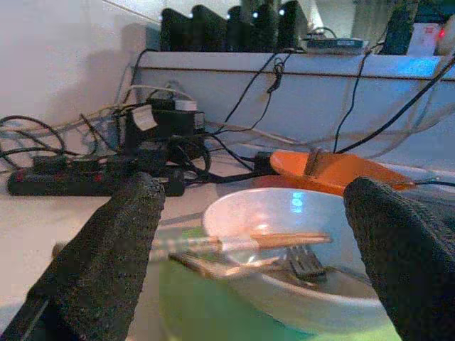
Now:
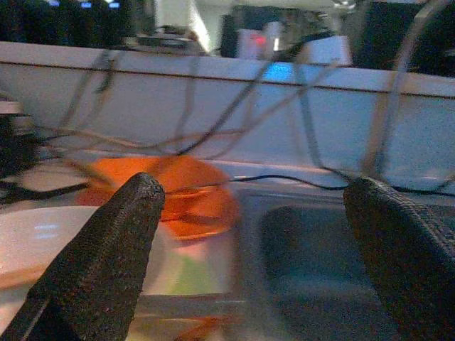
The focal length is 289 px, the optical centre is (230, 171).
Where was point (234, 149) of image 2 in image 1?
[394, 151]
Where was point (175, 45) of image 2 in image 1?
[346, 45]
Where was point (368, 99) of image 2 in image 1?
out of view
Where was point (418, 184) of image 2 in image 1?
out of view
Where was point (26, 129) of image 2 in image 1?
[202, 124]
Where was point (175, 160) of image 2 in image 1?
[339, 157]
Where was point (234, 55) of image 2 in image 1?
[402, 52]
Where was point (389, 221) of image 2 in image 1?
on the gripper
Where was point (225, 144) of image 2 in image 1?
[384, 145]
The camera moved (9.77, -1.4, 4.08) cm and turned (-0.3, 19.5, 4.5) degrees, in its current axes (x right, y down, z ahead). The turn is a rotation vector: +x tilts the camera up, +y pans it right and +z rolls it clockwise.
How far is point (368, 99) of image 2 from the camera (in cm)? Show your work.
Same point in image 1: out of view, so can't triangulate
Estimated depth ≈ 51.5 cm
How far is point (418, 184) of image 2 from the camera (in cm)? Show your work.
Same point in image 1: out of view, so can't triangulate
Estimated depth ≈ 56.6 cm
